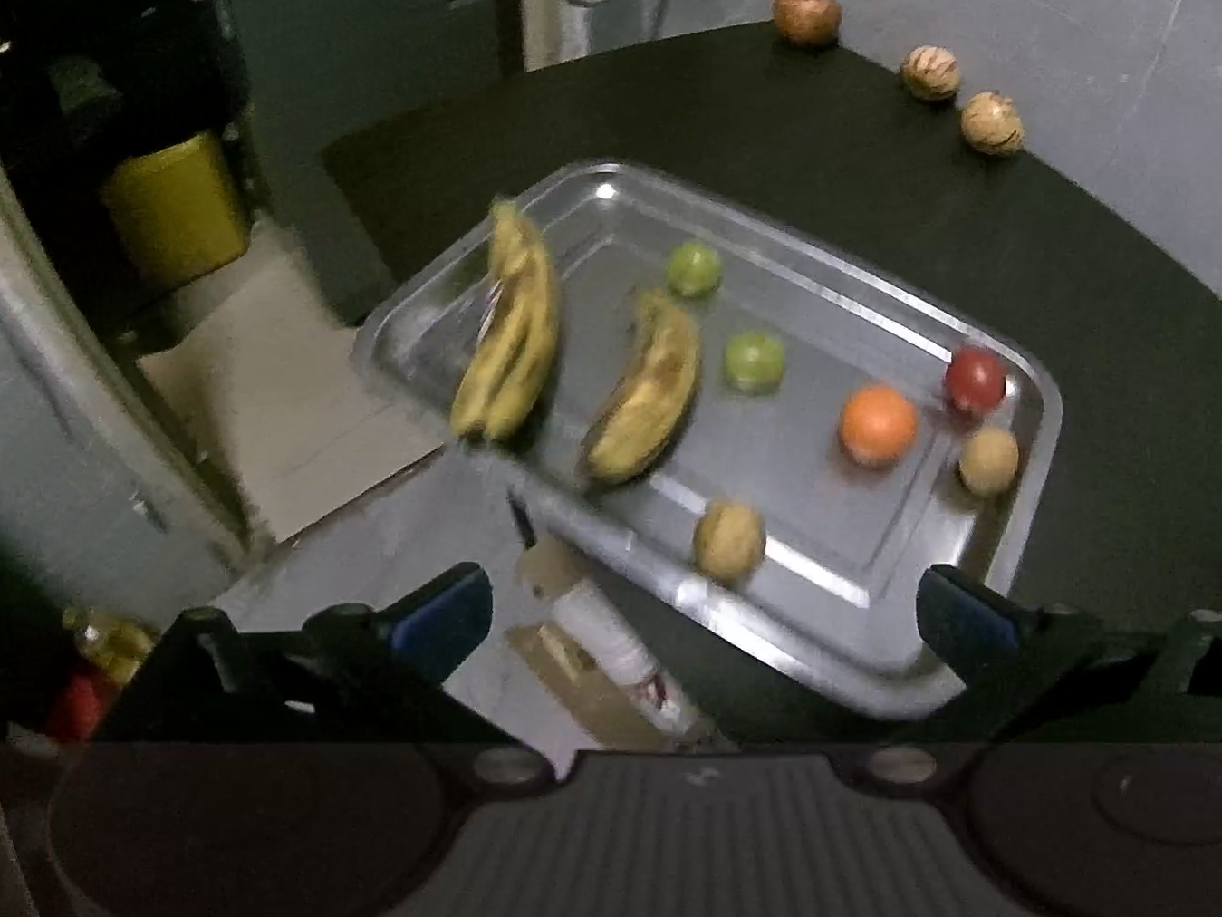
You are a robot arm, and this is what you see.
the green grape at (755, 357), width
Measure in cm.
2.7
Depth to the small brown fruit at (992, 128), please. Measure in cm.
44.0
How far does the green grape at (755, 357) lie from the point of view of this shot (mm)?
294
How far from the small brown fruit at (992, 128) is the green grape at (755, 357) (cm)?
30.5
